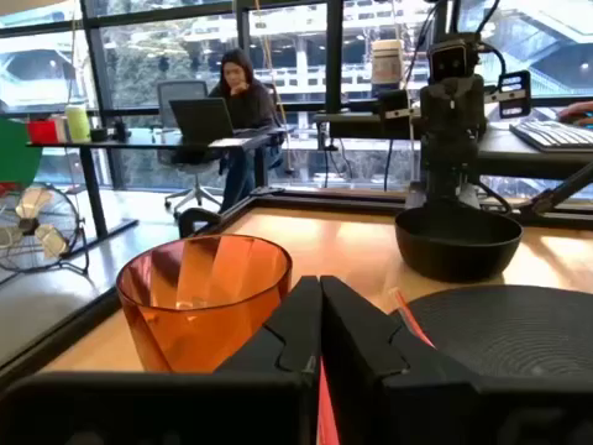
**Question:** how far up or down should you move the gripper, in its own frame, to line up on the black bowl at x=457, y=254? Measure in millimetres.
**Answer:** Down: 133 mm

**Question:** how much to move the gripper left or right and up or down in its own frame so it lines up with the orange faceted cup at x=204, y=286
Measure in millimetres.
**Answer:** Left: 48 mm, then down: 46 mm

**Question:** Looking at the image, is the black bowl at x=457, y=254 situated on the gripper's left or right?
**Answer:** Right

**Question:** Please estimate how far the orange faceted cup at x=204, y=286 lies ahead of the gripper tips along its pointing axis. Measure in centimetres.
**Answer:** Approx. 9.0 cm

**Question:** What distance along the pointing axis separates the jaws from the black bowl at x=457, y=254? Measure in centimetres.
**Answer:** Approx. 32.8 cm

